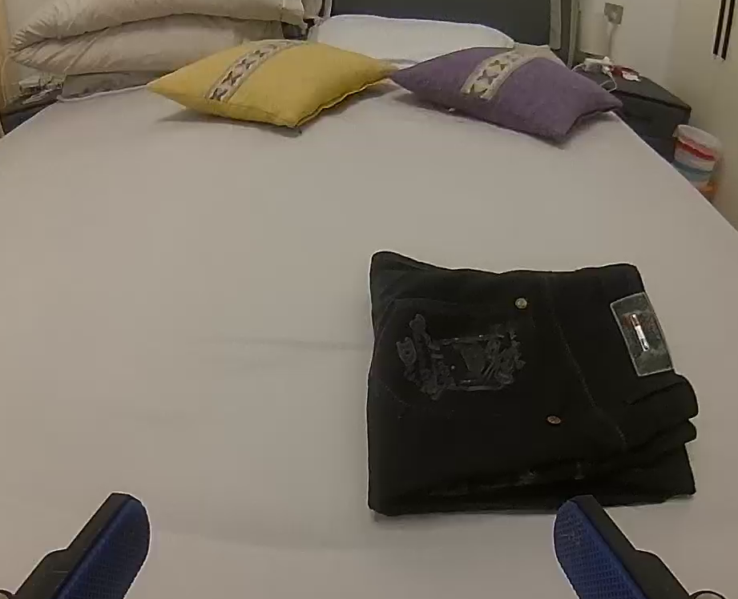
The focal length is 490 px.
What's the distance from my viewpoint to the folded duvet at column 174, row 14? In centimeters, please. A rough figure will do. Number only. 133
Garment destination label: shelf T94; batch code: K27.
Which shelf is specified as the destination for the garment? The specified destination is shelf T94.
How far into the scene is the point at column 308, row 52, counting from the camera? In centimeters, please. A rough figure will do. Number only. 97
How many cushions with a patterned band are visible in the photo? Two cushions
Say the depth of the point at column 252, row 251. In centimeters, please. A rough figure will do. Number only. 47
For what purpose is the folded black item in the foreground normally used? Wearing on the legs
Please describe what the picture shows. The picture shows a pair of folded black trousers lying on a bed with a pale sheet, with a yellow cushion and a purple cushion farther back and two blue-padded gripper fingers at the lower edge.
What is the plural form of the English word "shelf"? The plural form of "shelf" is "shelves".
